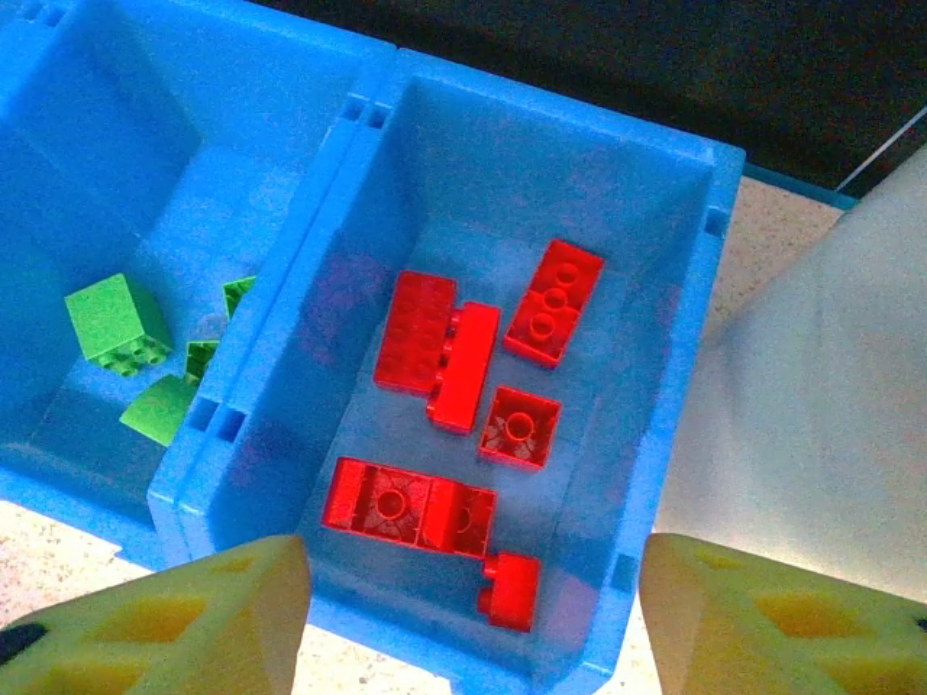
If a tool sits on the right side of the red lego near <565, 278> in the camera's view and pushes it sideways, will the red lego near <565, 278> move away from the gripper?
No
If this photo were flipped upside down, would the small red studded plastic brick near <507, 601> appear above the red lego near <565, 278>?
Yes
